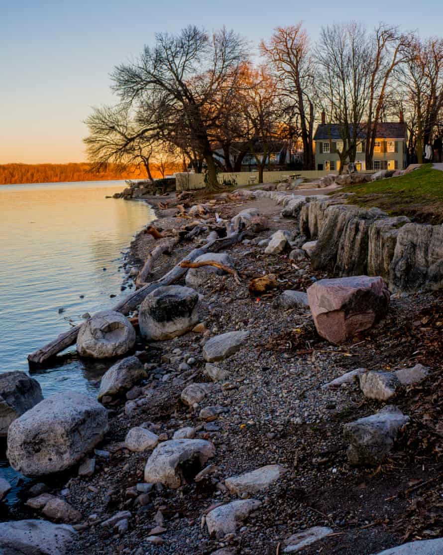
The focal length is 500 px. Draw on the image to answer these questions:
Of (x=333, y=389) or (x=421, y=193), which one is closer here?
(x=333, y=389)

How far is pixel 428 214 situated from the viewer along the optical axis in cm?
838

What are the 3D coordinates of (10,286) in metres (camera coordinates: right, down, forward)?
(-6.44, 0.27, 15.21)

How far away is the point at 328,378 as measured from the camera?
495 cm

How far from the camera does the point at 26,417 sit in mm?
4926

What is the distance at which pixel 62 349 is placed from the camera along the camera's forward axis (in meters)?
8.48

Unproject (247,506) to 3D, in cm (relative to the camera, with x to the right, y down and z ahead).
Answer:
(17, 151, 330)

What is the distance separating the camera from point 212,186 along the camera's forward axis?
126ft

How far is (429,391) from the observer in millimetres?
4039

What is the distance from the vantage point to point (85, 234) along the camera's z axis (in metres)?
27.6

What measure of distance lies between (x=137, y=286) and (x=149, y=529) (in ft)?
30.4

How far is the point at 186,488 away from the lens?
384cm

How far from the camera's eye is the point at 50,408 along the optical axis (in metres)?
4.97

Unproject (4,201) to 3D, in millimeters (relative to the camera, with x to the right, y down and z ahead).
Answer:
(-30880, -10884, 71062)

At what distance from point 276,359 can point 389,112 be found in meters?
45.8

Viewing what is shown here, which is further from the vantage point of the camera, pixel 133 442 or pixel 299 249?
pixel 299 249

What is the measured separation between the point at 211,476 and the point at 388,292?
306cm

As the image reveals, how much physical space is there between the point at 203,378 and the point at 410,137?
184 ft

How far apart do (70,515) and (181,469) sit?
939 millimetres

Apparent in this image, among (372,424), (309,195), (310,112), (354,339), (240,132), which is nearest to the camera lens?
(372,424)

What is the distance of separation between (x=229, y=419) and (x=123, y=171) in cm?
3133

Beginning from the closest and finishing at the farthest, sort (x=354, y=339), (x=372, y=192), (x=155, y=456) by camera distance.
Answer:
(x=155, y=456) < (x=354, y=339) < (x=372, y=192)

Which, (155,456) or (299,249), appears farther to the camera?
(299,249)
